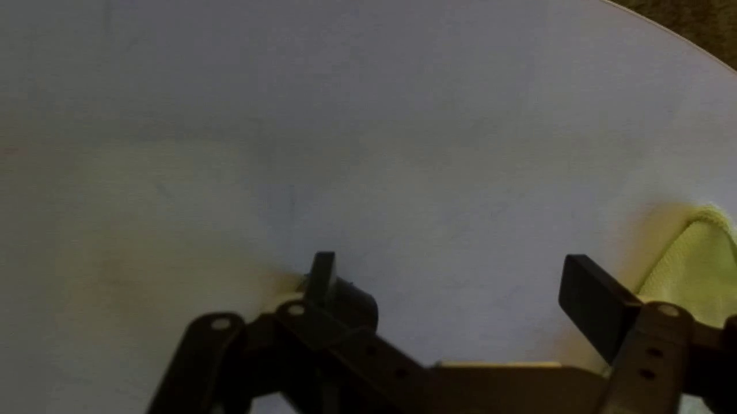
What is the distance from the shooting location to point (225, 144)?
0.585ft

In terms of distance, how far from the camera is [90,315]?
0.173 m

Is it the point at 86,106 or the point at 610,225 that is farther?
the point at 610,225

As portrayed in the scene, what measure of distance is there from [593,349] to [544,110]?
0.510ft

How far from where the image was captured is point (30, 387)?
0.170m

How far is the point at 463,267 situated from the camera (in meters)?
0.228

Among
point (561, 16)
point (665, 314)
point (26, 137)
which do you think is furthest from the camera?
point (561, 16)

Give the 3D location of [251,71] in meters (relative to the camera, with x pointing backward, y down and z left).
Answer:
(-0.176, -0.058, 0.049)

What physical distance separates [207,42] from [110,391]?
0.499ft

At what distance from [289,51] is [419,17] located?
0.062 metres

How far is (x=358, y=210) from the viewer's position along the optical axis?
202mm

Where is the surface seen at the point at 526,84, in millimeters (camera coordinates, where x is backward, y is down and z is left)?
(-219, -65, -81)

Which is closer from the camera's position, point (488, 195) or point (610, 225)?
point (488, 195)

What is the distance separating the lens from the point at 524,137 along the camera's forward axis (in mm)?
226

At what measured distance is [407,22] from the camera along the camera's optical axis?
0.192 metres

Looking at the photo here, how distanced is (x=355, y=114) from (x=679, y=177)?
21.9cm

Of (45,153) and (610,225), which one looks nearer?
(45,153)

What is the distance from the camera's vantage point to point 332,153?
19.3cm

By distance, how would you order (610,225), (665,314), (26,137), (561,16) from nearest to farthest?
(665,314)
(26,137)
(561,16)
(610,225)

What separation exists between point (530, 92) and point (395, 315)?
13.6cm

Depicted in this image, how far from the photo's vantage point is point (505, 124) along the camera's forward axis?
0.220 metres

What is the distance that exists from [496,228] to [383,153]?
79mm

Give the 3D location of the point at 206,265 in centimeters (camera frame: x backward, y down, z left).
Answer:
(-18.5, 2.4, 7.1)
